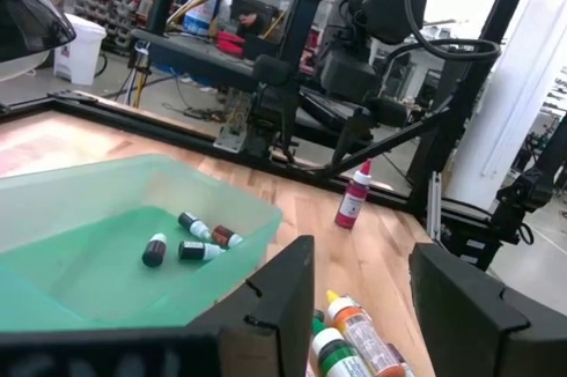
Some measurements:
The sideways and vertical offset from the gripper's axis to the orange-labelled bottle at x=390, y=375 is 3.2 cm to the right and 17.2 cm down.
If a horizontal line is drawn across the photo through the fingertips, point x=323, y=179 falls above it.
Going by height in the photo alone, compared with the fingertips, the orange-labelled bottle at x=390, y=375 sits lower.
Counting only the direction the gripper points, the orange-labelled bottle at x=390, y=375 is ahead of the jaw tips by 11.9 cm.
